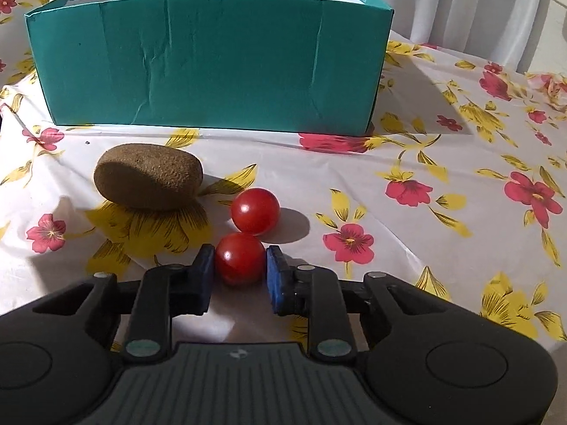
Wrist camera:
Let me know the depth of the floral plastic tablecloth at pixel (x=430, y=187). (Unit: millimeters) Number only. 213
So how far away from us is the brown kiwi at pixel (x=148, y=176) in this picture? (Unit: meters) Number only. 0.174
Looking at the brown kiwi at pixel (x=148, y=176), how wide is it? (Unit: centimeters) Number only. 4.0
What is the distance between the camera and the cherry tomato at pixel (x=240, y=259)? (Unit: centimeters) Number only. 13.2
